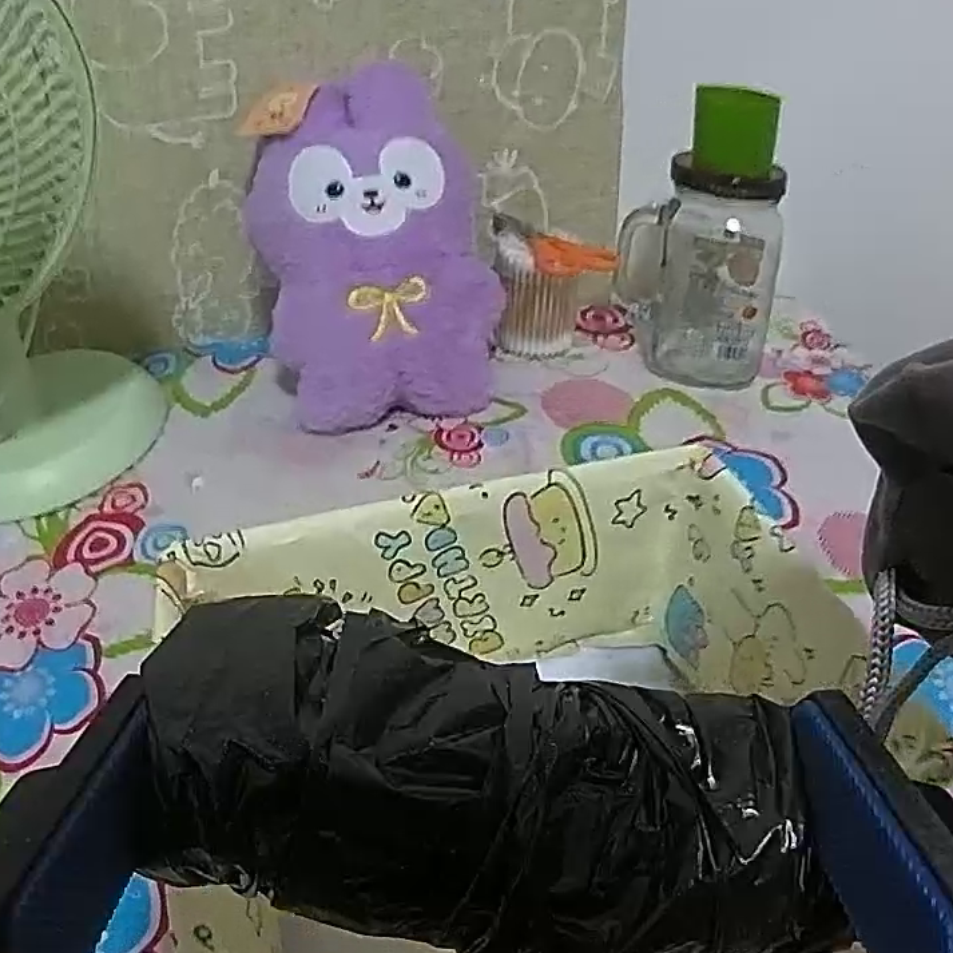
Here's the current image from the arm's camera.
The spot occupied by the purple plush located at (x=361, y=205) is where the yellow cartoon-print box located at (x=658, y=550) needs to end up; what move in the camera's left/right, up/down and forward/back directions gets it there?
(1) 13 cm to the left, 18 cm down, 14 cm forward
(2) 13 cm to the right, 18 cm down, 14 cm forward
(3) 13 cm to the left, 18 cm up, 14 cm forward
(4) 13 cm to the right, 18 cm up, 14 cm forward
(3) 13 cm to the left, 18 cm up, 14 cm forward
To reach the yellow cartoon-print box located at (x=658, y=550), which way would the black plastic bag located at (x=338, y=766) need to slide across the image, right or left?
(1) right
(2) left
(1) right
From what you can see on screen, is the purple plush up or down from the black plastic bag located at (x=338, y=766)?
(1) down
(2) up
(2) up
